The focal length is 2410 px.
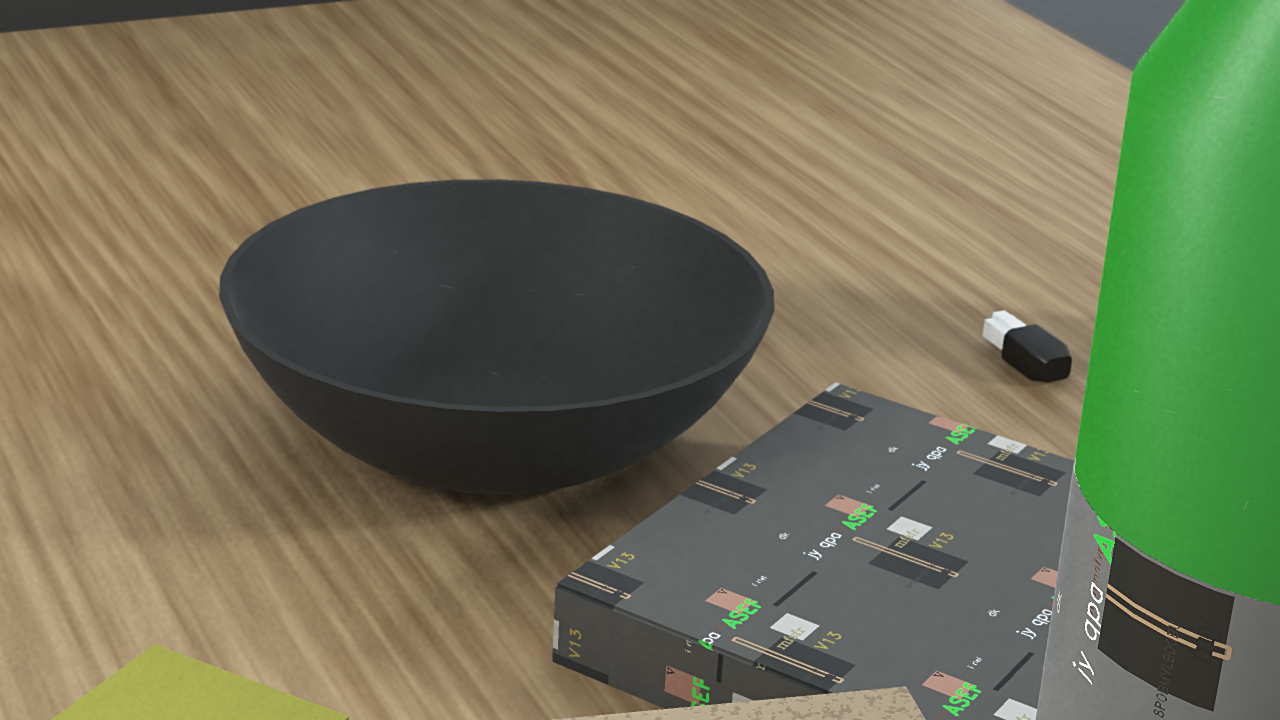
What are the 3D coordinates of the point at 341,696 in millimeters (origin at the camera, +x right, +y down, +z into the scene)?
(-81, 91, 650)

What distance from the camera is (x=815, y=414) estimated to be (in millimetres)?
758

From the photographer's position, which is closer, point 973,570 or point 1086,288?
point 973,570

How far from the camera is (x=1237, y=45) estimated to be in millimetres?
400

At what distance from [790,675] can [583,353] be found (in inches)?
8.85

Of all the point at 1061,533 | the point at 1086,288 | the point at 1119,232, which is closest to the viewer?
the point at 1119,232

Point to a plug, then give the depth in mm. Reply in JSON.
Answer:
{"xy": [1029, 348], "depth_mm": 839}

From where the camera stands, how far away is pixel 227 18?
45.35 inches

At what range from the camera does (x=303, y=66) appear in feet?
3.60

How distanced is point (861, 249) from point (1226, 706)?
0.52 metres

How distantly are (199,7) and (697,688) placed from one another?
0.61m

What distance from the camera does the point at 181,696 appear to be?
0.55 metres

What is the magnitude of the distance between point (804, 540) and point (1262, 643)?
271 mm

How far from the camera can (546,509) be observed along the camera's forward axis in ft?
2.45

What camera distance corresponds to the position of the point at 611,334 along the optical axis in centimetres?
82.5

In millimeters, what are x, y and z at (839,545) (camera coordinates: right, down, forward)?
(57, 53, 685)

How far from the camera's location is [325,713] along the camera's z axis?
54.7 centimetres

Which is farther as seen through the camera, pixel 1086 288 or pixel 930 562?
pixel 1086 288
